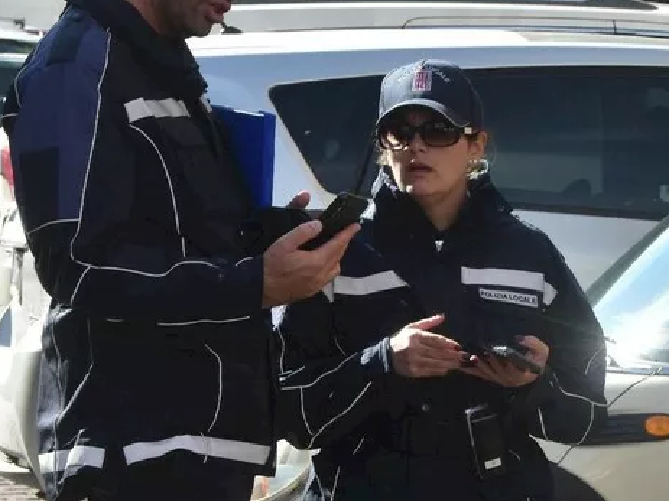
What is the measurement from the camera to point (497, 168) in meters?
7.63

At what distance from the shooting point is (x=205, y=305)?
4016mm

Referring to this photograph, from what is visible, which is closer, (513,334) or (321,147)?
(513,334)

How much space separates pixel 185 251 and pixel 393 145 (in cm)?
46

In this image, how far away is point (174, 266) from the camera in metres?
4.03

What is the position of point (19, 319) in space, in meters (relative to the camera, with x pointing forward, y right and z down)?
(8.56, -1.04, 0.23)

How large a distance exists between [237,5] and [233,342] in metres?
5.99

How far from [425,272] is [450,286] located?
0.05 meters

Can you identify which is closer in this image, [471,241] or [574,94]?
[471,241]

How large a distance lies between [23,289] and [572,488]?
139 inches

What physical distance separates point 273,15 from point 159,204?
5.67 m

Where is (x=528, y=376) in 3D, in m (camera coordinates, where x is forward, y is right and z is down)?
(4.18, 0.32, 0.21)

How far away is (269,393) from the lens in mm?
4249

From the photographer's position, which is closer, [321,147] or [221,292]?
[221,292]

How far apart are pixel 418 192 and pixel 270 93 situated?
9.78 feet

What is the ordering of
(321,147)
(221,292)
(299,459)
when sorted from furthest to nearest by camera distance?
(321,147)
(299,459)
(221,292)

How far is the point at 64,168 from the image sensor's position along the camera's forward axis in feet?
13.4

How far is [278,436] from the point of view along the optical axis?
14.2 feet

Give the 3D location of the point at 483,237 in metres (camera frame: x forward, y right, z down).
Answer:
(4.40, 0.26, -0.02)

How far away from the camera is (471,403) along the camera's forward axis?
4284 mm

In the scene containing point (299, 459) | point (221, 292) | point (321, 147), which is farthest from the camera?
point (321, 147)

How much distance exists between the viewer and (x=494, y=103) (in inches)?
301

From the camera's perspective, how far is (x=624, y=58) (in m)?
7.75
